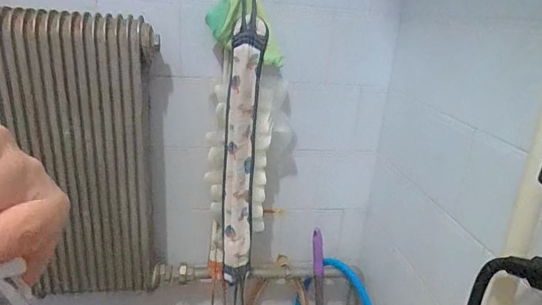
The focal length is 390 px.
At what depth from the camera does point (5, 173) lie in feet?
0.49

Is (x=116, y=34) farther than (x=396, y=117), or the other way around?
(x=396, y=117)

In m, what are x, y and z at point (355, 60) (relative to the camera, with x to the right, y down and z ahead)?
(0.176, -0.193, 0.808)

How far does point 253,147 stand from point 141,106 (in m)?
0.23

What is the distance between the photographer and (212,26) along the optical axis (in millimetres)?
709

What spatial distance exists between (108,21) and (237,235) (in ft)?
1.52

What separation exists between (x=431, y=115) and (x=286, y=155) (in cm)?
33.6

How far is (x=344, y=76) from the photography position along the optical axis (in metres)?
0.80

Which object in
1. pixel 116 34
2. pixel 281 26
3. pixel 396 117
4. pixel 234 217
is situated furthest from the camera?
pixel 396 117

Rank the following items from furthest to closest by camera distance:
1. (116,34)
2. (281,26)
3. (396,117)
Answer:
1. (396,117)
2. (281,26)
3. (116,34)

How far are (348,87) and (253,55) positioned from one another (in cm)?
23.5

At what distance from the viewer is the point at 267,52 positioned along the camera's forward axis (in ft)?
2.25

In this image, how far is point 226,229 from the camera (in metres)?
0.78

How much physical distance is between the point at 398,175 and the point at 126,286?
0.66m

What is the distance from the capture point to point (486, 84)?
846 mm

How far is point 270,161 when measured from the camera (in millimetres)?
831

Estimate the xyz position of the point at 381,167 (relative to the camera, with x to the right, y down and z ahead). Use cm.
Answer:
(25.6, 3.6, 89.6)

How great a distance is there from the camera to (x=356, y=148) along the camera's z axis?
2.900 ft

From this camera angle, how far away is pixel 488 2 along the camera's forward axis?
2.640ft

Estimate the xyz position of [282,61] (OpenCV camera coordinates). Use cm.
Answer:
(2.0, -16.4, 69.7)

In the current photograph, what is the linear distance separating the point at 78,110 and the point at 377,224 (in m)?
0.69

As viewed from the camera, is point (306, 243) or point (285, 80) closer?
point (285, 80)
